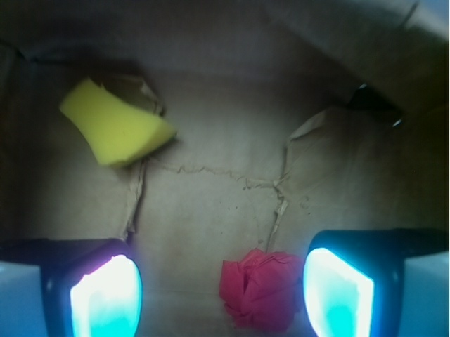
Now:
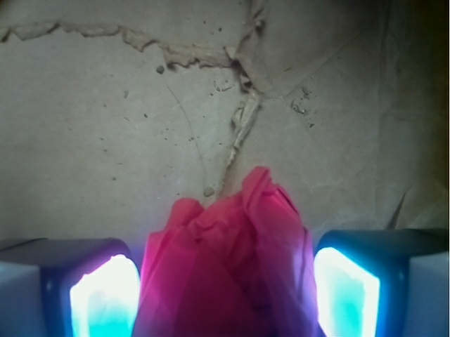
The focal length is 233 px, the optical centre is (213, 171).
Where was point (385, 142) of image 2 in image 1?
[346, 223]
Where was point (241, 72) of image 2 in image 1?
[279, 192]
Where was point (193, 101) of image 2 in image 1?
[257, 202]
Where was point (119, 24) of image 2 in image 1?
[229, 169]
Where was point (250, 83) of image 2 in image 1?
[283, 196]
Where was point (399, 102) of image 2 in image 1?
[354, 204]
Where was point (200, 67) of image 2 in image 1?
[261, 187]
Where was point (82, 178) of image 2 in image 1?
[211, 233]
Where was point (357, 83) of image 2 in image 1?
[333, 195]
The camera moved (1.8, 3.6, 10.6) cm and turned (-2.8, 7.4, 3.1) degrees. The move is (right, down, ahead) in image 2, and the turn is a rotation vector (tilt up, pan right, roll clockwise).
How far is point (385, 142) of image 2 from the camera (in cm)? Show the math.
In image 1: (346, 223)
Lens distortion: too large to triangulate
Estimated depth ~ 8.0 cm
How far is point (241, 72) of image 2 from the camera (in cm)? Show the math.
In image 1: (279, 192)
Lens distortion: small
Without the rotation = (279, 192) rotated by (2.8, -7.4, -3.1) degrees = (248, 177)
Disparity in y = 177 - 72 = 105 px
Pixels from centre = 177 - 171 = 6 px
Depth = (focal length * move down - pixels from centre * move ahead) / disparity = (233 * 3.6 - 6 * 10.6) / 105 = (838.8 - 63.6) / 105 = 775.2 / 105 = 7.4 cm
